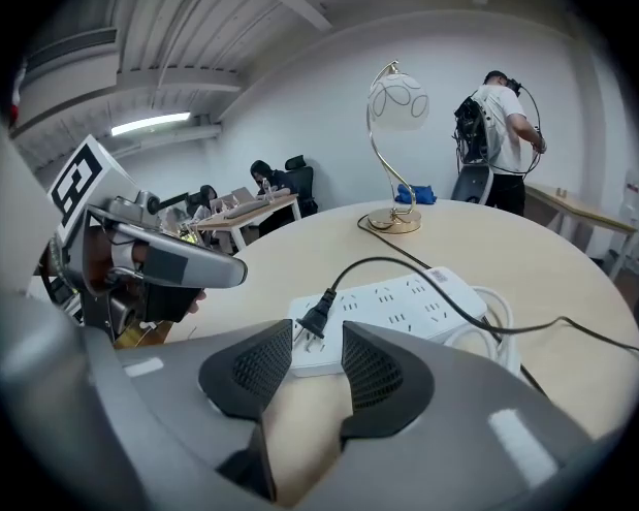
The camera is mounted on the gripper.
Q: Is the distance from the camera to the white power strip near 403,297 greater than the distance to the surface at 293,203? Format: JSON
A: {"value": false}
